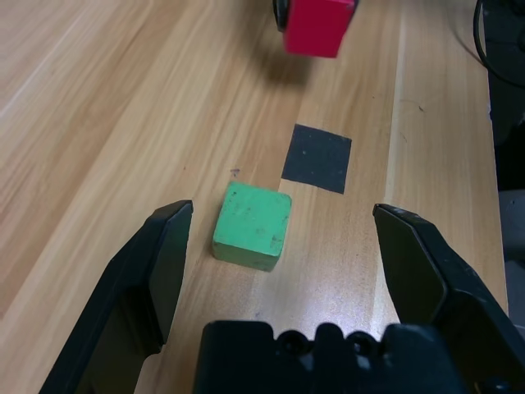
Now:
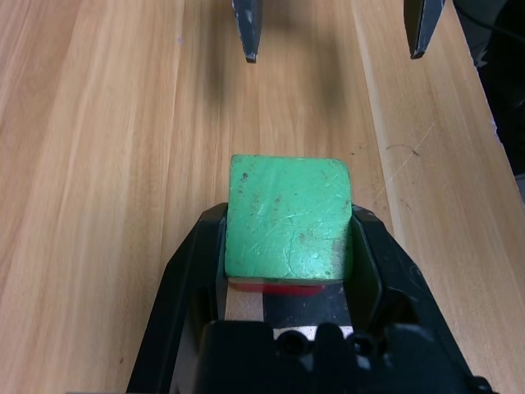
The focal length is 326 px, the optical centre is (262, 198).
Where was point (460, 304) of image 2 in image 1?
[424, 204]
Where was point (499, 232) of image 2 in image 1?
[469, 172]
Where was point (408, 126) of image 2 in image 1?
[421, 92]
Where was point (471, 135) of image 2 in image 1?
[468, 109]
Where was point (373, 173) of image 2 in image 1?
[385, 112]
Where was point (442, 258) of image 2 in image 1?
[420, 174]
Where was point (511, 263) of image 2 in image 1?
[472, 192]
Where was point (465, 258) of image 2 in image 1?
[437, 179]
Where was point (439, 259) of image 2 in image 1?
[417, 174]
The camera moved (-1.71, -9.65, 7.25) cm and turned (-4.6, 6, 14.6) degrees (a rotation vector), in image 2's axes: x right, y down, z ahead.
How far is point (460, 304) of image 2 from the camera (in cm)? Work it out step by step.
Same point in image 1: (424, 204)
Lens distortion: small
Corrected for the turn = (424, 204) rotated by (4.6, -6, -14.6) degrees = (378, 143)
Disparity in y = 143 − 304 = -161 px
Pixels from centre = 143 − 198 = -55 px
Depth = (focal length × move down − pixels from centre × move ahead) ÷ disparity = (326 × (-9.65) − (-55) × 7.25) ÷ (-161) = (-3145.9 − (-398.75)) ÷ (-161) = -2747.15 ÷ (-161) = 17.1 cm
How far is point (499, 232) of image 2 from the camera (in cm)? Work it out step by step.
Same point in image 1: (469, 172)
Lens distortion: small
Corrected for the turn = (469, 172) rotated by (4.6, -6, -14.6) degrees = (411, 103)
Disparity in y = 103 − 232 = -129 px
Pixels from centre = 103 − 198 = -95 px
Depth = (focal length × move down − pixels from centre × move ahead) ÷ disparity = (326 × (-9.65) − (-95) × 7.25) ÷ (-129) = (-3145.9 − (-688.75)) ÷ (-129) = -2457.15 ÷ (-129) = 19.0 cm
